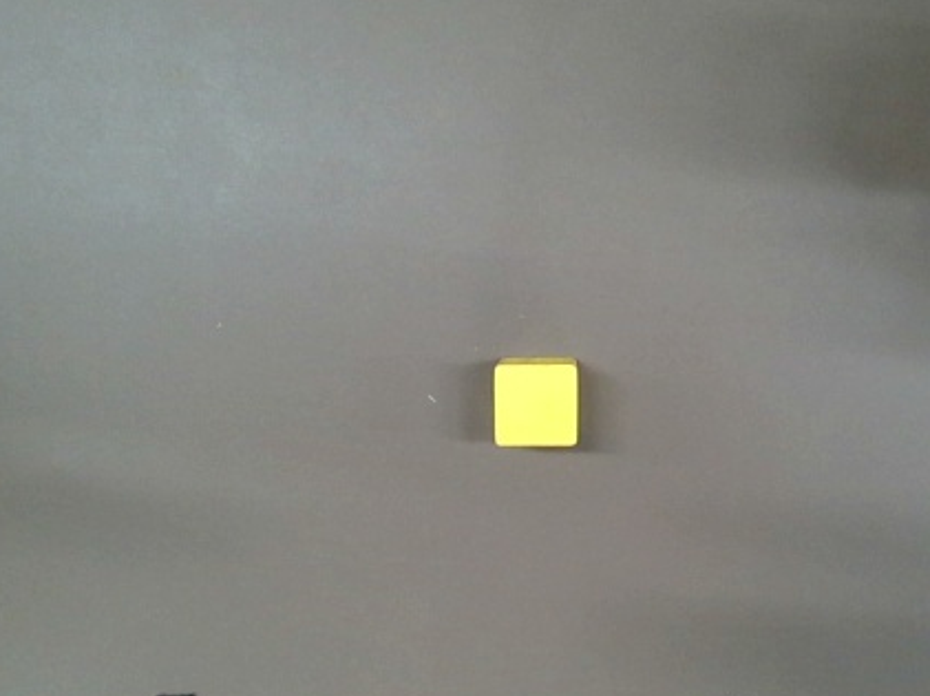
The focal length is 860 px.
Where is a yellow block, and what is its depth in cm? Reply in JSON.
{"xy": [537, 387], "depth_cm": 51.5}
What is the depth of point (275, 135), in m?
0.543
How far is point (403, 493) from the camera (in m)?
0.575
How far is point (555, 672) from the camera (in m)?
0.589
